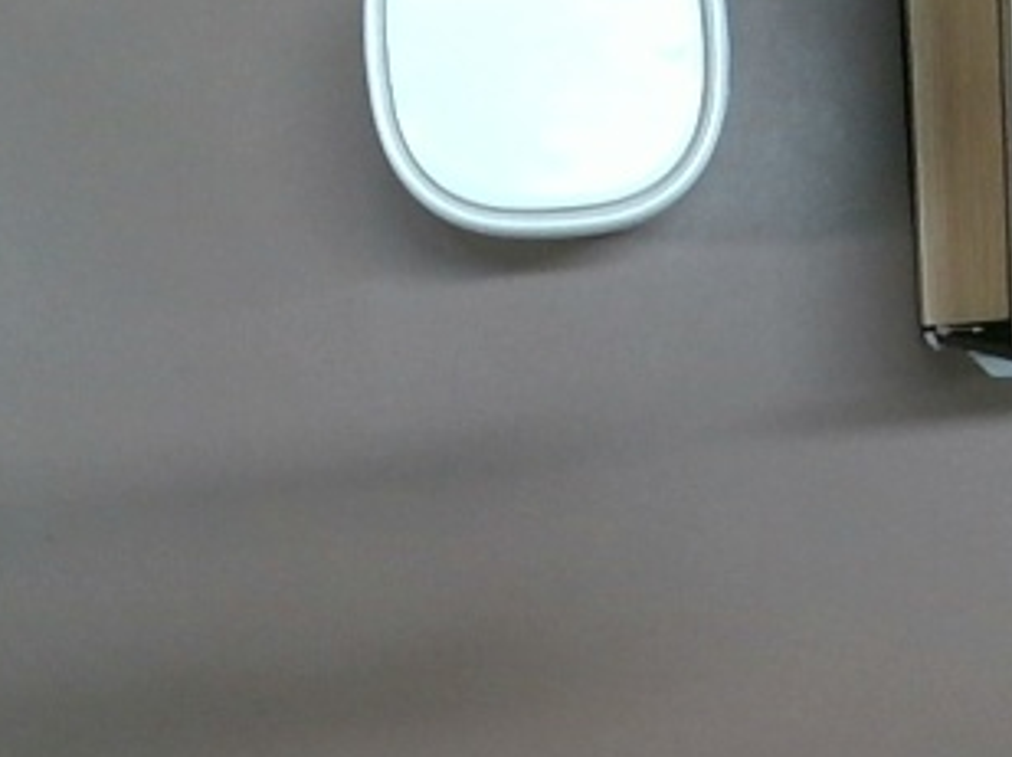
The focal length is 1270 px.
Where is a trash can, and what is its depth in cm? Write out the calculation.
Location: (551, 44)
Opposite edges: (365, 47), (728, 47)
Size in pixels = 728 - 365 = 363 px
Actual size: about 13.1 cm
Depth = focal length * actual size / size in pixels = 1270 * 13.1 / 363 = 45.8 cm
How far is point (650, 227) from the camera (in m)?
0.604
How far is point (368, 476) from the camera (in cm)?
62.1
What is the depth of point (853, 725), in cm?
65.4
